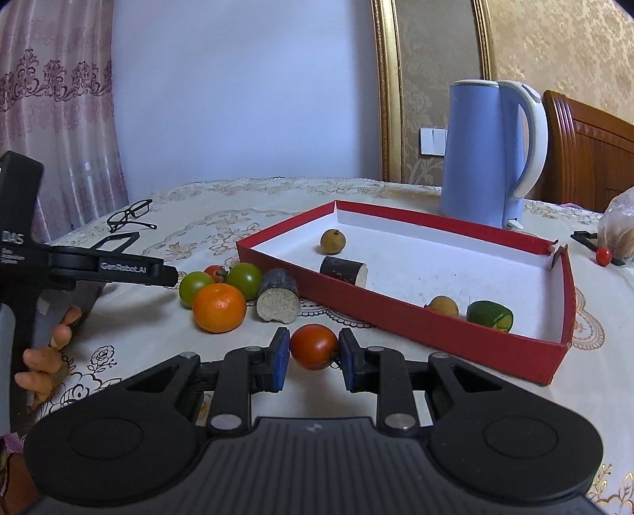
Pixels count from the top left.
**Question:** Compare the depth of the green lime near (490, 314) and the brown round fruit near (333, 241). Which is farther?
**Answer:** the brown round fruit

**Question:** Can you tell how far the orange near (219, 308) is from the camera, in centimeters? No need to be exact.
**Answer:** 22 cm

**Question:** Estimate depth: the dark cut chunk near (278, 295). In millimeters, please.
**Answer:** 229 mm

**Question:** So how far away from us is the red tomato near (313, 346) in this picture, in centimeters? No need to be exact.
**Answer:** 13 cm

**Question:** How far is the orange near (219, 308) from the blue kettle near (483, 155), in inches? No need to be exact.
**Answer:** 16 in

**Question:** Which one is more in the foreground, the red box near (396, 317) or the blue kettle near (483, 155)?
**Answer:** the red box

